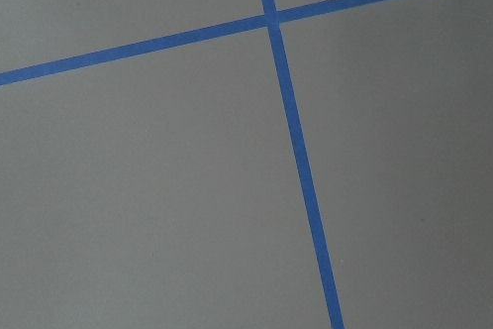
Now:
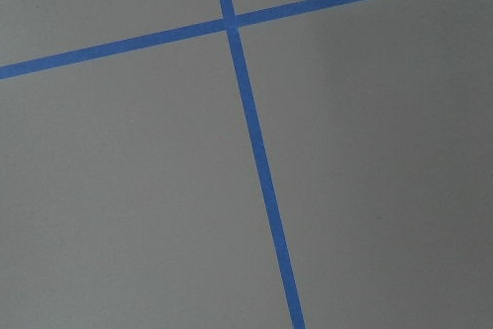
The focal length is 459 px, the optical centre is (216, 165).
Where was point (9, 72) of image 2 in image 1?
[50, 70]
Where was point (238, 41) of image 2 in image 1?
[279, 37]
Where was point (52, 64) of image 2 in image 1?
[93, 62]
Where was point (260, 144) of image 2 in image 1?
[301, 143]
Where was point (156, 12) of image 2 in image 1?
[197, 8]
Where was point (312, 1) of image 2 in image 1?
out of view
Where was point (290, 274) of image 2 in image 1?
[330, 275]
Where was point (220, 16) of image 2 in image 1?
[261, 12]
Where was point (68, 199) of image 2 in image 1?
[107, 197]
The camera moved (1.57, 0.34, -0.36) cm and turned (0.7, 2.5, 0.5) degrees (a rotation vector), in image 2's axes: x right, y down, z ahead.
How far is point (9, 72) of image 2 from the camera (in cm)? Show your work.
In image 1: (50, 70)
Lens distortion: small
Corrected for the turn = (50, 70) rotated by (-0.7, -2.5, -0.5) degrees = (27, 76)
Shift in x = 27 - 9 = 18 px
Pixels from centre = 27 - 216 = -189 px
Depth = (focal length * move right - pixels from centre * move ahead) / shift = (459 * 1.57 - (-189) * (-0.36)) / 18 = (720.63 - 68.04) / 18 = 652.59 / 18 = 36.3 cm
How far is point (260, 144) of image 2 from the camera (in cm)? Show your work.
In image 1: (301, 143)
Lens distortion: small
Corrected for the turn = (301, 143) rotated by (-0.7, -2.5, -0.5) degrees = (280, 148)
Shift in x = 280 - 260 = 20 px
Pixels from centre = 280 - 216 = 64 px
Depth = (focal length * move right - pixels from centre * move ahead) / shift = (459 * 1.57 - 64 * (-0.36)) / 20 = (720.63 - (-23.04)) / 20 = 743.67 / 20 = 37.2 cm
